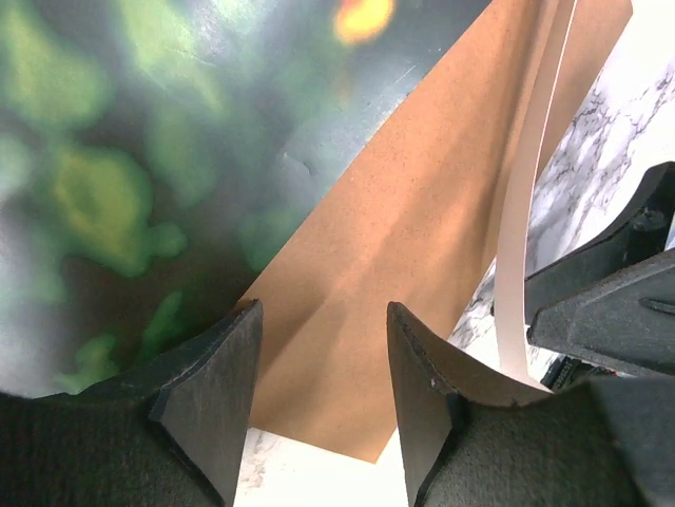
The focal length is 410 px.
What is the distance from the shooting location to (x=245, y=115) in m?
0.133

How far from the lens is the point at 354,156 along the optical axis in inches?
6.35

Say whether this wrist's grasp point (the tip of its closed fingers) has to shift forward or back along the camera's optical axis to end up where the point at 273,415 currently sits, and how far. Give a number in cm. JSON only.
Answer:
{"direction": "forward", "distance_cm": 2.3}

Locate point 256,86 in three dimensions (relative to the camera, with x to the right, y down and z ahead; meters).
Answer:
(-0.027, -0.056, 0.133)

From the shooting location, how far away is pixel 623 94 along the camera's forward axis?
27.0cm

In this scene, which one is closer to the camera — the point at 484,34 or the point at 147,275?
the point at 147,275

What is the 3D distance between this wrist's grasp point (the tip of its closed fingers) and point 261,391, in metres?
0.045

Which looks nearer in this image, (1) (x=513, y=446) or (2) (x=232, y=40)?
(1) (x=513, y=446)

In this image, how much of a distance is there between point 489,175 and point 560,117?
0.068 m

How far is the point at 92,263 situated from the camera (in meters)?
0.120

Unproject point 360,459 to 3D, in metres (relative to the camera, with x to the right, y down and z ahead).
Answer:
(0.010, 0.103, 0.210)

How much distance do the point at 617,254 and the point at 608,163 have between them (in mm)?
103

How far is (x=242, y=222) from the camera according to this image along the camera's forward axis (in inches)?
5.58

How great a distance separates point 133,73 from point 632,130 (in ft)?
1.050

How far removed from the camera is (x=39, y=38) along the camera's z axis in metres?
0.100

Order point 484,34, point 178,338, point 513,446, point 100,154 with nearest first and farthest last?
point 513,446, point 100,154, point 178,338, point 484,34

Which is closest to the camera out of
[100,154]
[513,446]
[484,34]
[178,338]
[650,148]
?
[513,446]

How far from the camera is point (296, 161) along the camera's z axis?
14.8 cm

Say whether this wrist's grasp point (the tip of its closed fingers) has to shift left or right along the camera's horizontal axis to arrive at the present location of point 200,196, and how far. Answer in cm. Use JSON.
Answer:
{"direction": "left", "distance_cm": 3.8}

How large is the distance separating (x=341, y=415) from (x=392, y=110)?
0.138 meters

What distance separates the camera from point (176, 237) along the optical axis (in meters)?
0.131

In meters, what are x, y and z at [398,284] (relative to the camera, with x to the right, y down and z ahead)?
(0.027, 0.012, 0.193)

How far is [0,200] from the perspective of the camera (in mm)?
104

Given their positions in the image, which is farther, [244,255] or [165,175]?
[244,255]

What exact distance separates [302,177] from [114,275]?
6.9cm

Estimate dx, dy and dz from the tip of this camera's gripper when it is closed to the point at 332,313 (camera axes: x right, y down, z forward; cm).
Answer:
(0.3, 0.4, 2.6)

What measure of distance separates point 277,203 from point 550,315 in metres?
0.105
